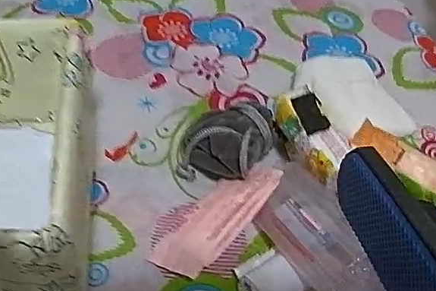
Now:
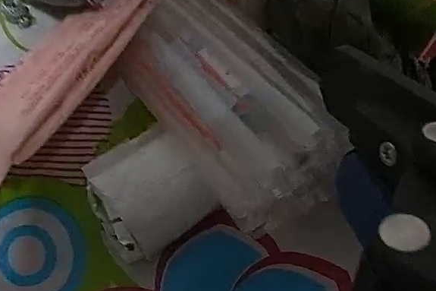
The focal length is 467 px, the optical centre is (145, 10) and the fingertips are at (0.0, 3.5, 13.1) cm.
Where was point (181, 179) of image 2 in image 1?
[292, 278]
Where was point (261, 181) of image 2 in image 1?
[333, 280]
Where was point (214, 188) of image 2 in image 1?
[311, 283]
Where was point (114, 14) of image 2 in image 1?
[257, 186]
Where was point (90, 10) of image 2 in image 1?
[240, 180]
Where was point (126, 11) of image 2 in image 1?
[265, 185]
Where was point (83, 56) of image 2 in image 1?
[242, 210]
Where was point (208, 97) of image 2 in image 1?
[306, 234]
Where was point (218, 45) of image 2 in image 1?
[313, 206]
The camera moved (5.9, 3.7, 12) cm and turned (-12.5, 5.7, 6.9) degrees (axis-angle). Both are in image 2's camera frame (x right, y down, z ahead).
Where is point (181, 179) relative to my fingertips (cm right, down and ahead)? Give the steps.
In image 1: (292, 278)
Lens distortion: too large to triangulate
Depth by eye: about 12.4 cm
Right of the camera: about 1.0 cm
Down from the camera: about 4.7 cm
Offset = (right, down, depth) - fingertips = (1.0, 4.7, 12.4) - (0.0, 3.5, 13.1) = (1.0, 1.2, -0.7) cm
Is that point where the fingertips would close? maybe
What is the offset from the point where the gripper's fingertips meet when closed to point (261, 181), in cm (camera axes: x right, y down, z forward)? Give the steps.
In image 1: (333, 280)
Lens distortion: too large to triangulate
Depth by eye: about 11.3 cm
Right of the camera: about 3.0 cm
Down from the camera: about 4.4 cm
Offset = (right, down, depth) - fingertips = (3.0, 4.4, 11.3) - (0.0, 3.5, 13.1) = (3.0, 0.9, -1.8) cm
Is that point where the fingertips would close? maybe
